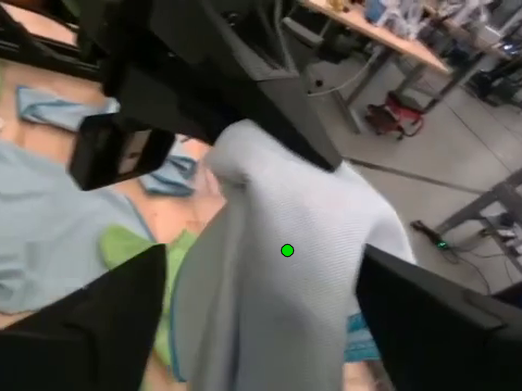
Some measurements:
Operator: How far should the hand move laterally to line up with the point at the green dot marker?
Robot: 5 mm right
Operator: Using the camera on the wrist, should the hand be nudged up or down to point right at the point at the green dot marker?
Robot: up
